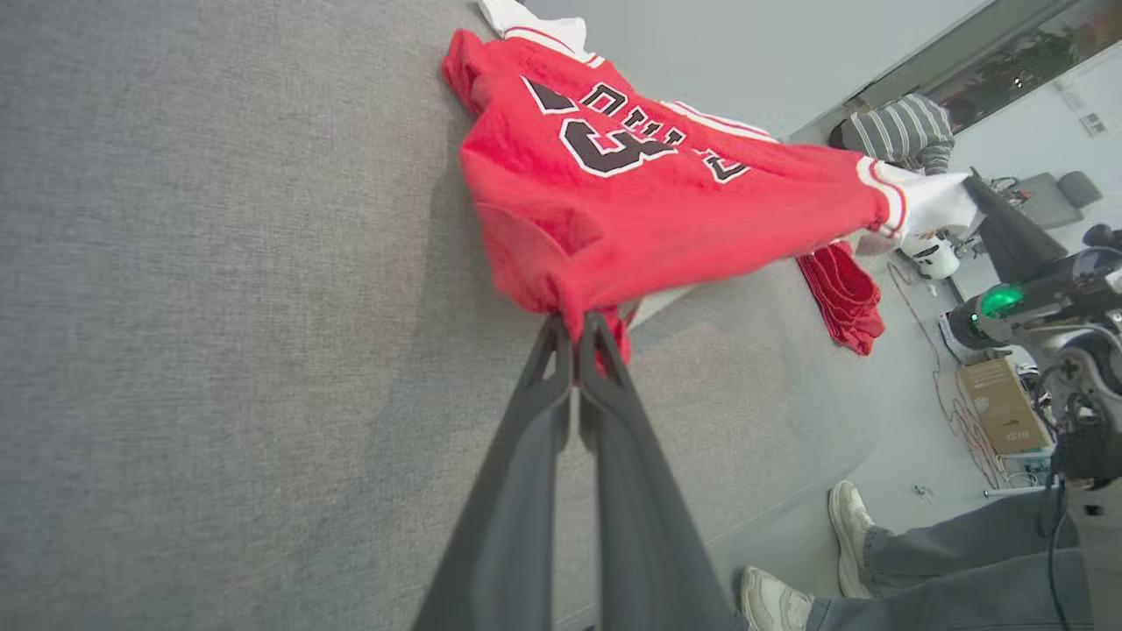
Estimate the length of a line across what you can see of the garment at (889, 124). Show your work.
True size ≈ 52.3 cm
Opposite edges: (855, 114), (954, 143)
Size in the image = sqrt((954 - 855)^2 + (143 - 114)^2) = 103 px
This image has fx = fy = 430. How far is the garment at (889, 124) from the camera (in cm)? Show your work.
Distance from the camera = focal length * true size / size in the image = 430 * 52.3 / 103 = 218.3 cm
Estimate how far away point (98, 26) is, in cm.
16.5
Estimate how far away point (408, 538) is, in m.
0.176
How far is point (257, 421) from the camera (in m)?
0.156
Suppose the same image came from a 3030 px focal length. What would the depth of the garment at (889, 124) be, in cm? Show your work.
Distance from the camera = focal length * true size / size in the image = 3030 * 52.3 / 103 = 1538.5 cm
